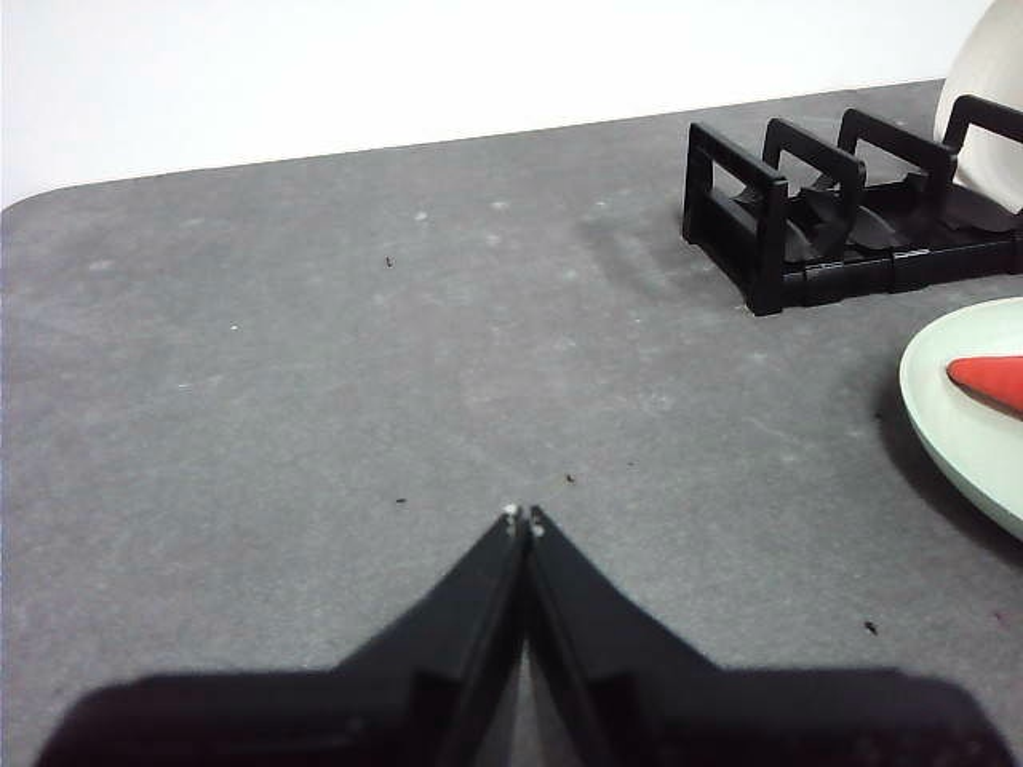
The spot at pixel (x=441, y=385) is 0cm above the table.
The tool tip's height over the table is 11cm.
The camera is 21cm above the table.
